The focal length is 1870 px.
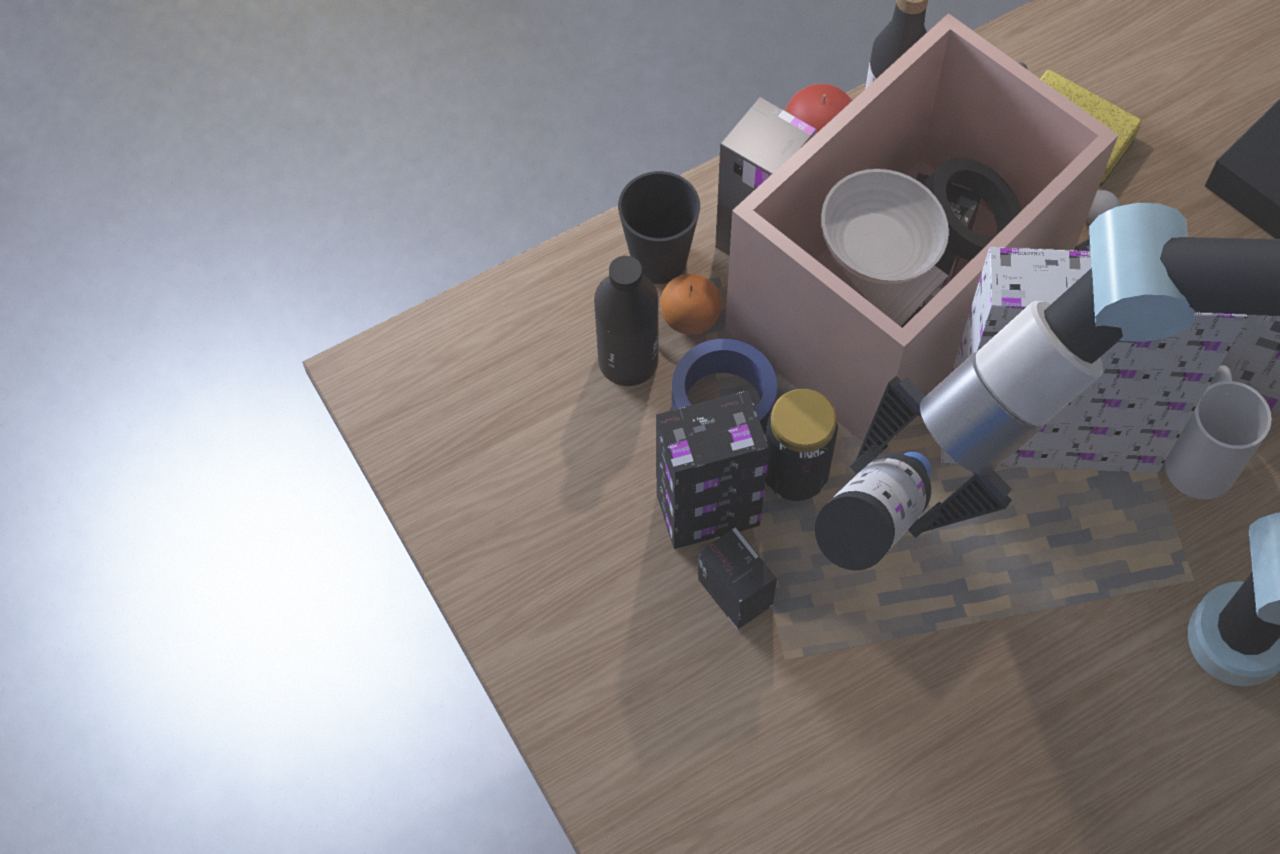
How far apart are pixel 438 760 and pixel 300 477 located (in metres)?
0.496

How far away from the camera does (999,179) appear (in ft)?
6.022

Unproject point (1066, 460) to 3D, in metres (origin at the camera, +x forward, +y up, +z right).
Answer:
(1.781, -0.032, 0.405)

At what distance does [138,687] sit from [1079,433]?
60.43 inches

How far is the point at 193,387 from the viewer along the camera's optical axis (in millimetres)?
2910

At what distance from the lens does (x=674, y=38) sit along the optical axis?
10.466 ft

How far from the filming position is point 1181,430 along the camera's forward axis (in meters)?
1.709

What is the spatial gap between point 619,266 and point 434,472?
281 millimetres

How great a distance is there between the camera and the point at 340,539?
2797mm

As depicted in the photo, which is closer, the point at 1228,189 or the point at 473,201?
the point at 1228,189

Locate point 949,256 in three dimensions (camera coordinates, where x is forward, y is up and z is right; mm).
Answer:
(1820, 166, 301)

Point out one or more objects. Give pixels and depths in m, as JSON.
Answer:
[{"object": "jar", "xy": [800, 444], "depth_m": 1.678}, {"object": "bottle", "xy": [874, 510], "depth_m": 1.387}]

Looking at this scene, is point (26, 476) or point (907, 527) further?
point (26, 476)

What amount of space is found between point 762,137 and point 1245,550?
1.957 feet

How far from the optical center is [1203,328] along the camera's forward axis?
153.9 centimetres

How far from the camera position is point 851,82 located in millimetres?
3147

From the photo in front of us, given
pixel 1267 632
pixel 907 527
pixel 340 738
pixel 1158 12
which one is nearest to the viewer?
pixel 907 527

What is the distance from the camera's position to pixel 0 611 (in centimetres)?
275.3
